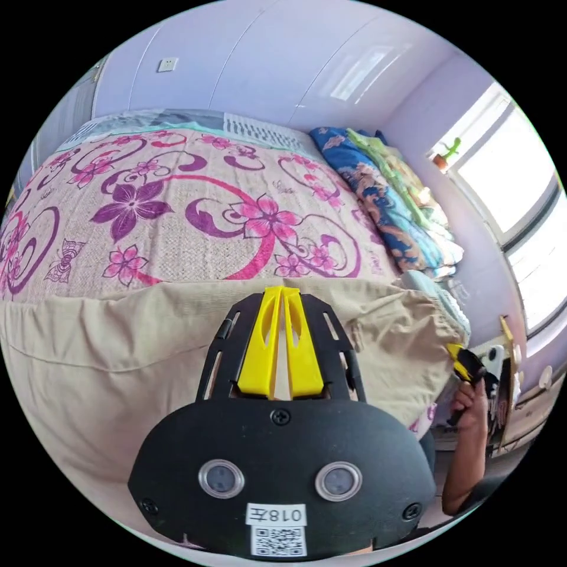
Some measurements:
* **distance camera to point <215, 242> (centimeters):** 23.0
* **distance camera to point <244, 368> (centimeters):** 6.8
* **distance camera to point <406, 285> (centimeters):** 37.0
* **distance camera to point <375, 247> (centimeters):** 45.4
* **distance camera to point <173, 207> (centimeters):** 22.1
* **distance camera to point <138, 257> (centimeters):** 16.5
